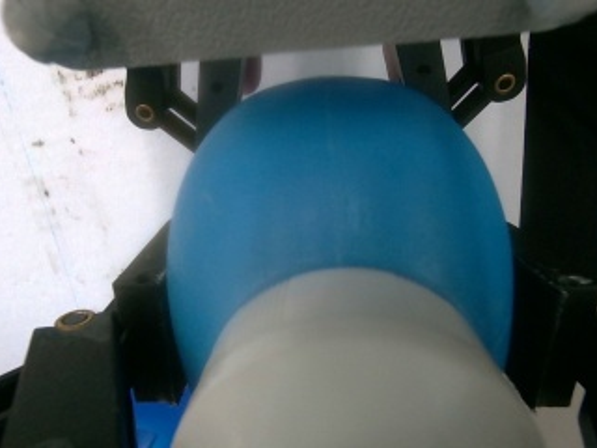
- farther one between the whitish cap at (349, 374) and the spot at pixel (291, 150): the spot at pixel (291, 150)
